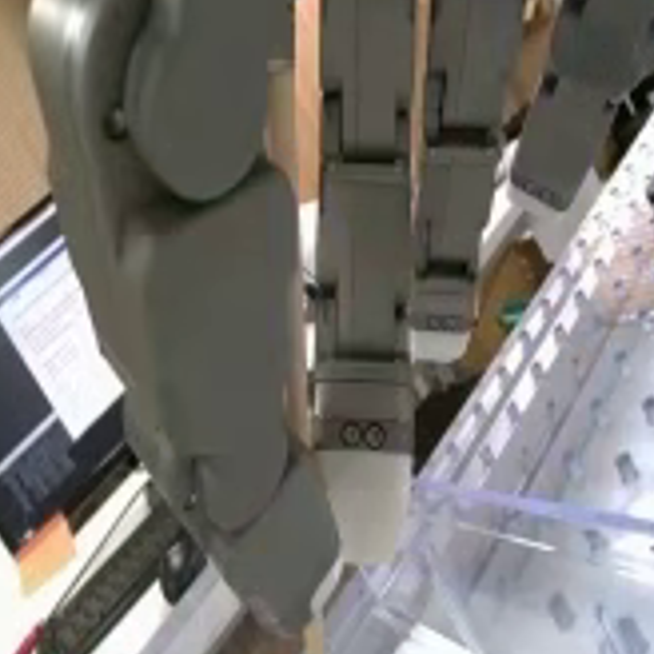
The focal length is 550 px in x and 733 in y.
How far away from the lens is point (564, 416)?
0.251 meters

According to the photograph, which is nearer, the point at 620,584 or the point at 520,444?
the point at 620,584

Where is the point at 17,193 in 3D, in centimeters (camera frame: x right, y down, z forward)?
(-132.1, -43.2, 232.8)

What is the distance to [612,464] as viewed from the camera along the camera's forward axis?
21.1 cm

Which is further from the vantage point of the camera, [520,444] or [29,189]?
[29,189]

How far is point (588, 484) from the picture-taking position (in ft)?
0.700

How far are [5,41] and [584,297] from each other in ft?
8.882

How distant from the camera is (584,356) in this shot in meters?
0.270

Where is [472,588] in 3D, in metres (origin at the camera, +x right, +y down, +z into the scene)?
(0.044, 0.059, 0.165)

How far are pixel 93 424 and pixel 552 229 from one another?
0.736 metres

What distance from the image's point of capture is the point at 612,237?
0.334m

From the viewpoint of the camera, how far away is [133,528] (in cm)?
85.5

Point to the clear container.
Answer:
(584, 520)

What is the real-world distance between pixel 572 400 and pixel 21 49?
2.729 meters

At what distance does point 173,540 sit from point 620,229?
482 millimetres

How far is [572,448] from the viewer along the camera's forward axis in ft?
0.766

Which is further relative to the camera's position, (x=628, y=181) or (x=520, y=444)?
(x=628, y=181)

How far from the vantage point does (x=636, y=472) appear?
19.9 centimetres
